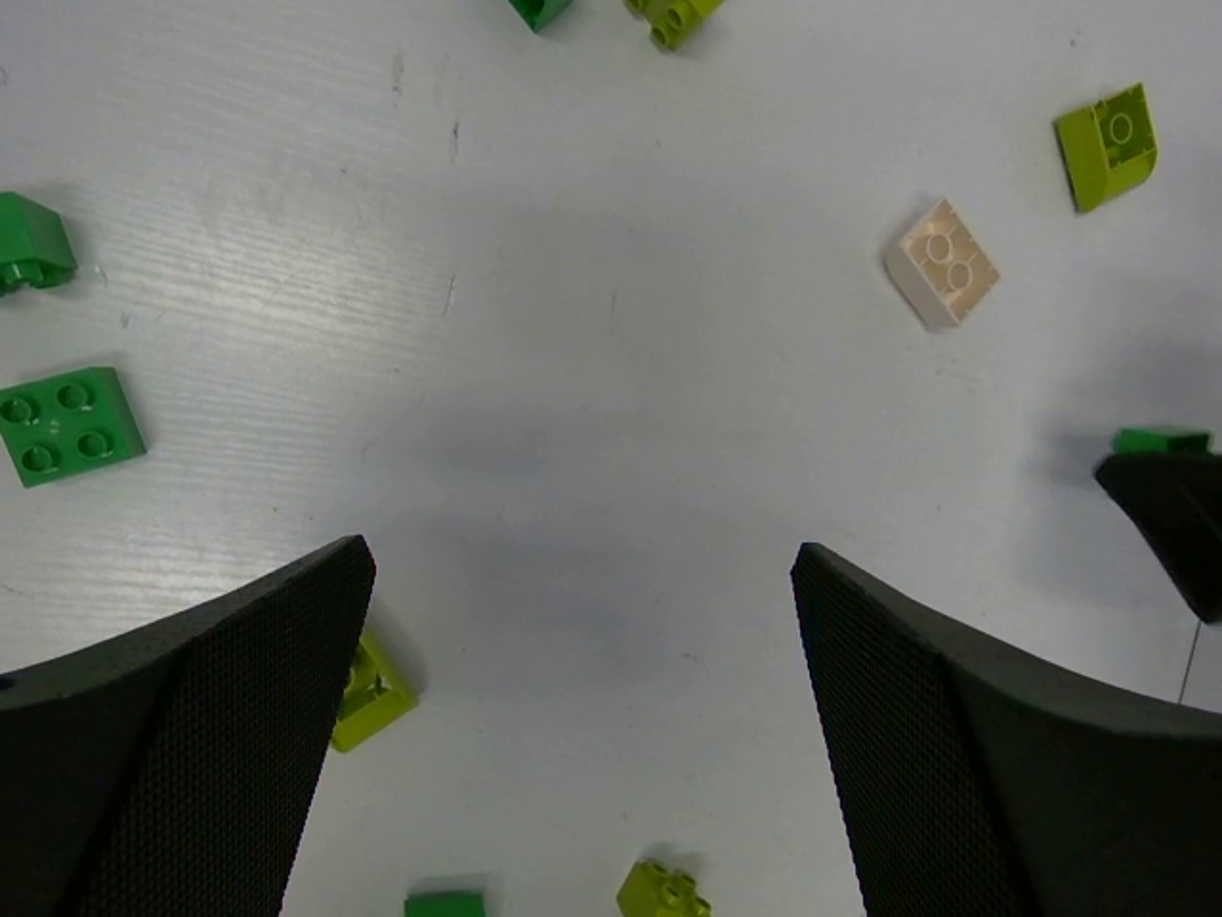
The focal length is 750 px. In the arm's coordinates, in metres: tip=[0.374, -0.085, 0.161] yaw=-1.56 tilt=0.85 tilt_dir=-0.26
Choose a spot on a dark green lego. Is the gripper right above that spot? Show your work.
Dark green lego: at (35, 253)
Where the gripper would land: (482, 479)
Gap right in the image ~ -0.137 m
Gap up in the image ~ 0.072 m
Image right, in the arm's axes = (cos(yaw), sin(yaw)) = (cos(-1.56), sin(-1.56)) = (0.011, -1.000)
Image up, in the arm's axes = (-sin(yaw), cos(yaw)) = (1.000, 0.011)
Move = gap right * image right + gap up * image up = -0.137 * (0.011, -1.000) + 0.072 * (1.000, 0.011) = (0.070, 0.138) m
New position = tip + move = (0.374, -0.085) + (0.070, 0.138) = (0.444, 0.053) m
Distance to move = sqrt(0.070**2 + 0.138**2) = 0.155 m
Lined up (within 0.02 m)? 0.155 >= 0.02, so no
